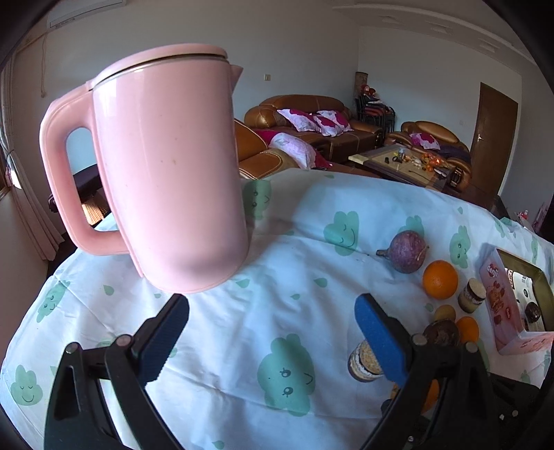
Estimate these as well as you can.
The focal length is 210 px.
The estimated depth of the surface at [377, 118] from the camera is 120 inches.
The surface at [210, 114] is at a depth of 5 inches.
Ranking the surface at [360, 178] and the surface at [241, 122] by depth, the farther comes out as the surface at [241, 122].
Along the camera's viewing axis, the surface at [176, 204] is 6 inches out.
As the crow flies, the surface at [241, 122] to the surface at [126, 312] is 43 inches.
